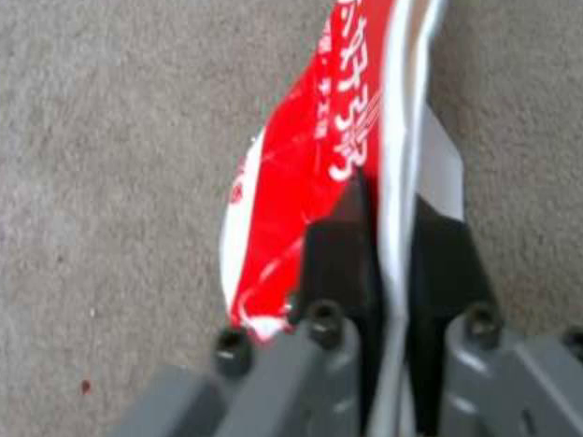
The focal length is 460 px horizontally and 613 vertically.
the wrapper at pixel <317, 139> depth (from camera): 15.2 cm
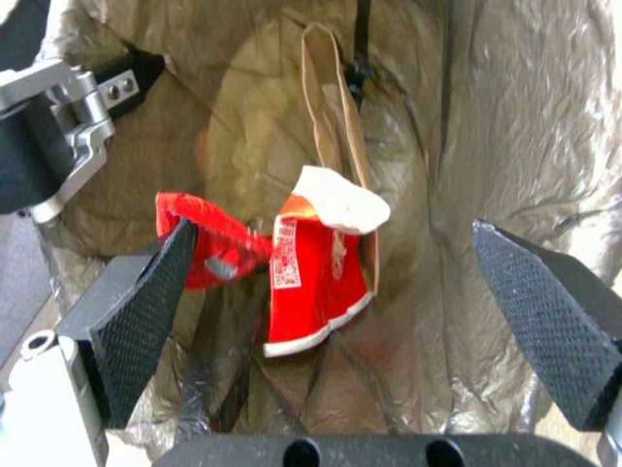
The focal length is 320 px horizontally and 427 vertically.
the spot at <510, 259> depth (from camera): 9.8 cm
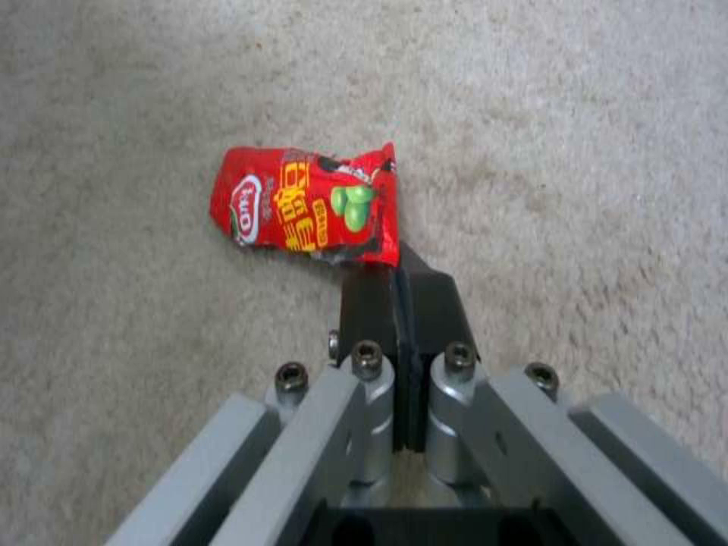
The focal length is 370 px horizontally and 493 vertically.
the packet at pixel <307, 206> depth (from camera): 13.0 cm
